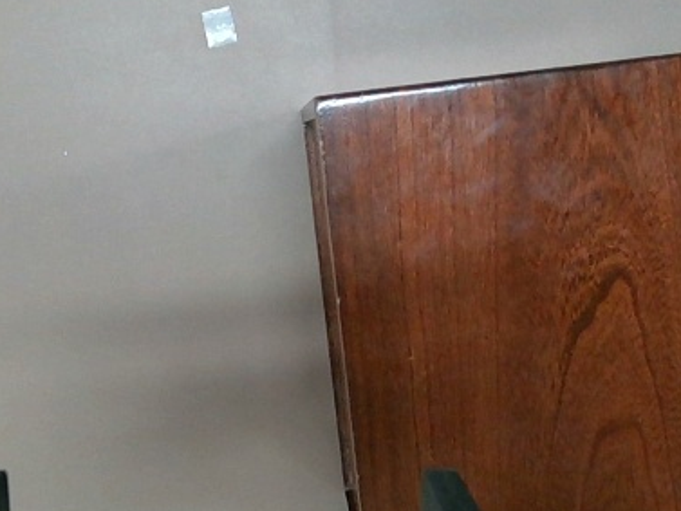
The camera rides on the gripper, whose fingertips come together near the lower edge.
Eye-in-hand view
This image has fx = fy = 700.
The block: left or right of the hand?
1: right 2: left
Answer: 1
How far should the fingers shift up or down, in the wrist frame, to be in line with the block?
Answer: Up by 2.0 centimetres
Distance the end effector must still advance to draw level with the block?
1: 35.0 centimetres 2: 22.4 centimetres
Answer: 2
